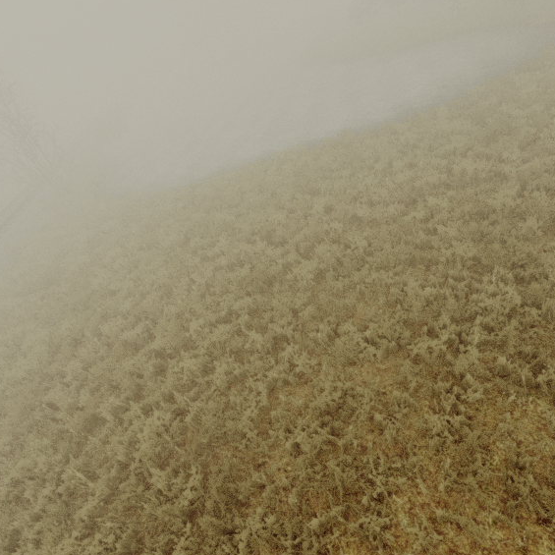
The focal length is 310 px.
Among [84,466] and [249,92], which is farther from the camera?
[249,92]

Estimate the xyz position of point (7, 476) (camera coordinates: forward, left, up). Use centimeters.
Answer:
(606, 498, -368)

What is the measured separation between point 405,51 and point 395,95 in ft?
30.8

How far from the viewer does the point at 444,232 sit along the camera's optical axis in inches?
274

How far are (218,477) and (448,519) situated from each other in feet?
10.2

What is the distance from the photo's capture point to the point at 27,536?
17.4 feet

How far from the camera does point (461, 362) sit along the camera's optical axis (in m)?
4.83

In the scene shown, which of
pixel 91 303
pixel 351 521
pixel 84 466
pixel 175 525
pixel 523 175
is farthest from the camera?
pixel 91 303

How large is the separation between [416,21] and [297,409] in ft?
113

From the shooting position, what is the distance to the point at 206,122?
86.5 feet

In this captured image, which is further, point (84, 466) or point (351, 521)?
point (84, 466)

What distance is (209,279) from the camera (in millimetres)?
9375

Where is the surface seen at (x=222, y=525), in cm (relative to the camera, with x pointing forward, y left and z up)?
(443, 75, -340)

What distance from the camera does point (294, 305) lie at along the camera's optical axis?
23.3 feet

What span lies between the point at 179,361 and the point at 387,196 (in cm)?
683

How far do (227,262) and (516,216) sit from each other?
7.35 meters

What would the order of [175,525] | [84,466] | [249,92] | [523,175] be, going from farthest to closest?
[249,92]
[523,175]
[84,466]
[175,525]

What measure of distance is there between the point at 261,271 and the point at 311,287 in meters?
1.39

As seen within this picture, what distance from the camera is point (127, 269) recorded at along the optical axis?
11179mm

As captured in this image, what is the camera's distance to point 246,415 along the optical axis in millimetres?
5306

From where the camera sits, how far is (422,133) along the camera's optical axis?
10735 millimetres

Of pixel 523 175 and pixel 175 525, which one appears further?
pixel 523 175
